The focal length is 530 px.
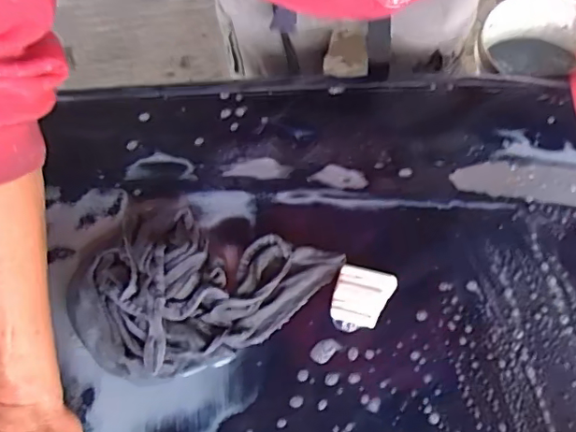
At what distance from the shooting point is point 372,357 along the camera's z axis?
466mm

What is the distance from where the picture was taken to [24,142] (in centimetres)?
36.7

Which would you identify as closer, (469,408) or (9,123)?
(9,123)

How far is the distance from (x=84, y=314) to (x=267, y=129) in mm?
278

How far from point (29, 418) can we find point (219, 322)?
0.150 m

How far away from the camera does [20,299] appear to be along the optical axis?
0.391m

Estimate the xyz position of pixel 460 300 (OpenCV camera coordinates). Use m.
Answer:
(0.165, 0.081, 0.492)

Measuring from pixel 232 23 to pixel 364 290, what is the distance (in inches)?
19.77

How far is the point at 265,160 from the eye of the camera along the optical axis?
586mm

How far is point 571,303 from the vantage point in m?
0.491

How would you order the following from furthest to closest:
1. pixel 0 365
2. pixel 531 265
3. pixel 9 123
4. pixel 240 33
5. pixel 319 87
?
pixel 240 33
pixel 319 87
pixel 531 265
pixel 0 365
pixel 9 123

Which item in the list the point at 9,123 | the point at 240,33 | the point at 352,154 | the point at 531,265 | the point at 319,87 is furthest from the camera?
the point at 240,33

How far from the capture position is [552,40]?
1282mm

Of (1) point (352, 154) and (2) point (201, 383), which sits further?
(1) point (352, 154)

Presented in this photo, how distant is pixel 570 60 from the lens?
4.175ft

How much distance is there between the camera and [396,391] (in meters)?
0.450

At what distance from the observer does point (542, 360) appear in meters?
0.463

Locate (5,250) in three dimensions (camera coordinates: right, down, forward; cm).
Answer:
(-18.4, 2.2, 37.7)

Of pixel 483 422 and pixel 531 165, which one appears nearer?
pixel 483 422

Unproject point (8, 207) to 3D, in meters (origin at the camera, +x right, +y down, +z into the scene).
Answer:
(-0.180, -0.006, 0.374)

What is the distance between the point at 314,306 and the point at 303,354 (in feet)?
0.148

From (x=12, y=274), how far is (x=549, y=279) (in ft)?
1.513

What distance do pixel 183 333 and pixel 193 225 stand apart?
10.8cm
